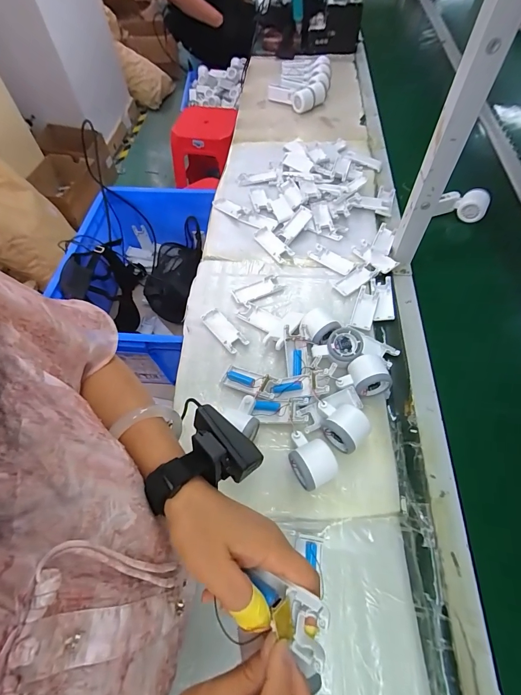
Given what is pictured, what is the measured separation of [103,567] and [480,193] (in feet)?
3.214

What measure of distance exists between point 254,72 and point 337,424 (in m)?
1.403

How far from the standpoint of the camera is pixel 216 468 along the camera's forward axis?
0.957ft

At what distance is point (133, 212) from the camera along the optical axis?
3.409 ft

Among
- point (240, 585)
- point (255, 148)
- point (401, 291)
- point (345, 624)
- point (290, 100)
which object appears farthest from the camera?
point (290, 100)

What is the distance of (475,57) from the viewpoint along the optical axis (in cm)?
46.0

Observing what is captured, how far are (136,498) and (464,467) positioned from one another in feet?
2.765

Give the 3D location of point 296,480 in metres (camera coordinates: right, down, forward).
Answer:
(0.054, 0.198, 0.509)

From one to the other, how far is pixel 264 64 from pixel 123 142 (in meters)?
1.438

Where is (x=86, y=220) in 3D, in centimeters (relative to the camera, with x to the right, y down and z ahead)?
(-47.2, -34.4, 92.7)

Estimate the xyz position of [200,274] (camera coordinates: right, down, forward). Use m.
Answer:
(-0.127, -0.155, 0.729)

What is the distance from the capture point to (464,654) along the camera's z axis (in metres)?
0.411

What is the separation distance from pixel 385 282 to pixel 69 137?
6.334 ft

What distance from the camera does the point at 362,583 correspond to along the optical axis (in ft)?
1.471

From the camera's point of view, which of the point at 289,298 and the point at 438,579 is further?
the point at 289,298

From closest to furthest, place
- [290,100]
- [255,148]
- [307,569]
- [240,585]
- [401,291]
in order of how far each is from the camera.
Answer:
[240,585], [307,569], [401,291], [255,148], [290,100]

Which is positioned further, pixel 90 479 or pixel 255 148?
pixel 255 148

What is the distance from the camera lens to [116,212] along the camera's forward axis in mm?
1040

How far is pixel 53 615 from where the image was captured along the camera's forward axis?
188 mm

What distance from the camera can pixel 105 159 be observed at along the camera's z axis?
203.7 centimetres

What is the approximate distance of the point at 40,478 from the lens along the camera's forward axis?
0.197 meters

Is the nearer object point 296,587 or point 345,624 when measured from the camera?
point 296,587

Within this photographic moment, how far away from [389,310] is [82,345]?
547mm
